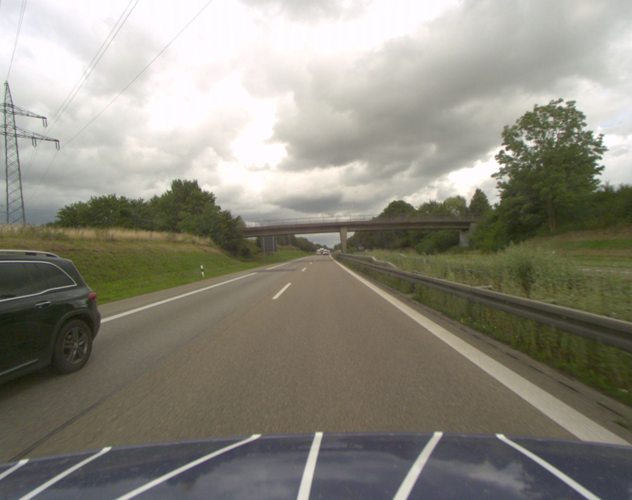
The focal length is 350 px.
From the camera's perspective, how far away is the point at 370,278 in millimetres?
20593

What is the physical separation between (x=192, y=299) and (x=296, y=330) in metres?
7.41

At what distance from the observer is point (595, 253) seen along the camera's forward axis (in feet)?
82.7

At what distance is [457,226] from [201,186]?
45.9 meters

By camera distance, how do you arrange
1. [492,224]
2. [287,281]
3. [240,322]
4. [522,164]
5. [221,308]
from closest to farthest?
[240,322] → [221,308] → [287,281] → [522,164] → [492,224]

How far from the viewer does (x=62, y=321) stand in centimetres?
466

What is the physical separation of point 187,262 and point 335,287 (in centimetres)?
1877

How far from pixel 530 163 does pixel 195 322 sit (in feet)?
112

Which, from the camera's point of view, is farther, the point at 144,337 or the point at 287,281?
the point at 287,281

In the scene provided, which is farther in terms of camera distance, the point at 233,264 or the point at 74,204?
the point at 74,204

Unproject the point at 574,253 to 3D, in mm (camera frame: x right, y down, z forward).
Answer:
(20246, 304, 27409)

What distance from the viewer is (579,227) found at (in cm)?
3039

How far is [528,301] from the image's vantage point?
8336 millimetres

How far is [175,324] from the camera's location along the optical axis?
867cm

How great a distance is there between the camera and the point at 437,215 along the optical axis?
77173mm

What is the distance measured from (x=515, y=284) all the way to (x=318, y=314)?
4.80 m

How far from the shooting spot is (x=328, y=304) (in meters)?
11.1

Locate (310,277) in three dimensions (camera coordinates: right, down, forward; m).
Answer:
(-0.36, 1.77, 22.64)

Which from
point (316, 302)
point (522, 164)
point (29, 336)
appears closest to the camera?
point (29, 336)

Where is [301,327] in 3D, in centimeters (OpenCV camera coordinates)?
(-32, 173, 792)

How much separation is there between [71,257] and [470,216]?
75538 millimetres

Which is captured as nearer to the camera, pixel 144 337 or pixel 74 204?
pixel 144 337

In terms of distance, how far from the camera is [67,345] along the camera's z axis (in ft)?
15.6
